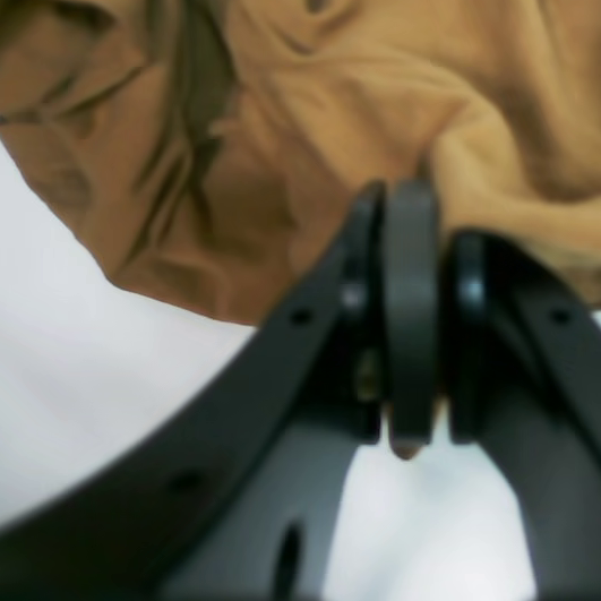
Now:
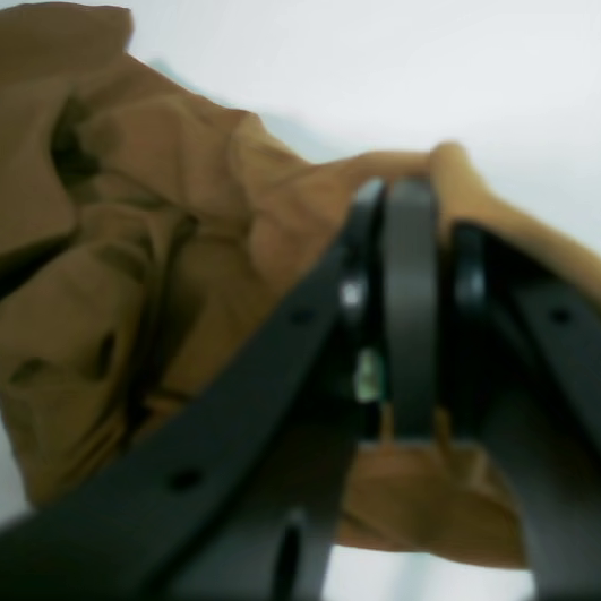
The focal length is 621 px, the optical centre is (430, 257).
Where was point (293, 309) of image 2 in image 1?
on the gripper
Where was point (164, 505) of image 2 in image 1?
on the gripper
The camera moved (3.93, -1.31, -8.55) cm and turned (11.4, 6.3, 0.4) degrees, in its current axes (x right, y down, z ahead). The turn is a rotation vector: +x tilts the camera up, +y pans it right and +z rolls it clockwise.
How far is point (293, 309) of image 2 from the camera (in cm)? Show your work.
Match in image 1: it moves with the camera, so can't triangulate
Depth: about 8.7 cm
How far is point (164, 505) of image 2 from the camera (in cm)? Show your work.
Match in image 1: it moves with the camera, so can't triangulate
Depth: about 5.6 cm
